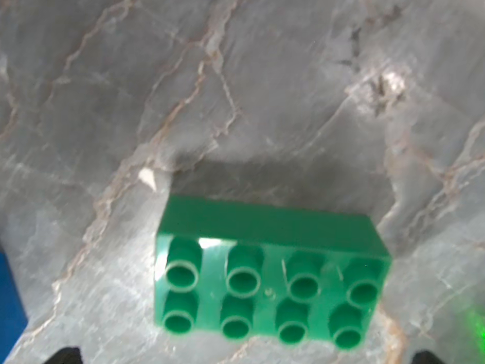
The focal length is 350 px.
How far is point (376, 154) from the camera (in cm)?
10.1
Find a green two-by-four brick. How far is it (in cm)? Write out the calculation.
Pixel: (270, 282)
Edge pixels: (154, 262), (383, 286)
Apparent span = √((383 − 154)² + (286 − 262)²) = 230 px
True span ≈ 6.1 cm
Distance from the camera = focal length × true span / apparent span = 350 × 6.1 / 230 = 9.3 cm
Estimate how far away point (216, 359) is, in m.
0.14
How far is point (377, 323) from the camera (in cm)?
13.1
